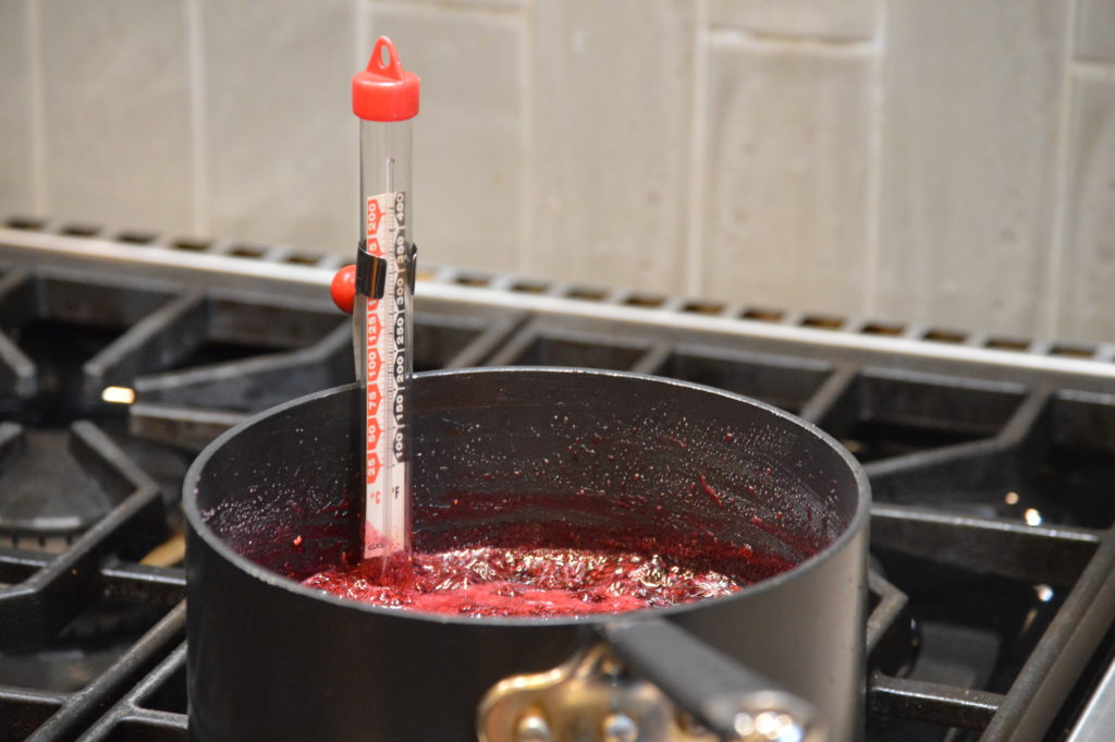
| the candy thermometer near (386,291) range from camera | 72.1 cm |
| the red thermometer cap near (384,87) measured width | 2.0 cm |
